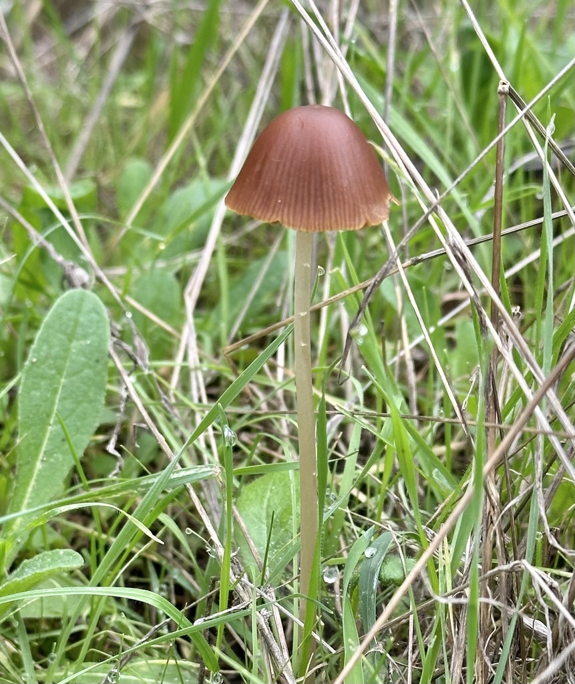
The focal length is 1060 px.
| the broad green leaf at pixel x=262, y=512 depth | 19.0 cm. |
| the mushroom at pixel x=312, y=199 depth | 15.7 cm. |
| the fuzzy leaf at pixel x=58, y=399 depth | 20.5 cm. |
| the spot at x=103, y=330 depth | 20.8 cm. |
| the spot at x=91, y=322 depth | 20.9 cm. |
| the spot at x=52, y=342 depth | 20.8 cm. |
